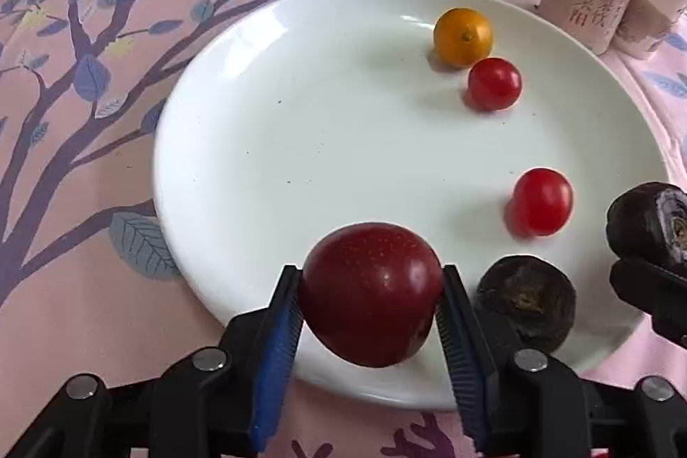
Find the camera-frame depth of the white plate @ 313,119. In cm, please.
23 cm.
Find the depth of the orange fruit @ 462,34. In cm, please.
23 cm.
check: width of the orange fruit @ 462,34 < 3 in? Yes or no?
Yes.
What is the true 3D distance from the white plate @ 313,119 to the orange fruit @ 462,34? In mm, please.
97 mm.
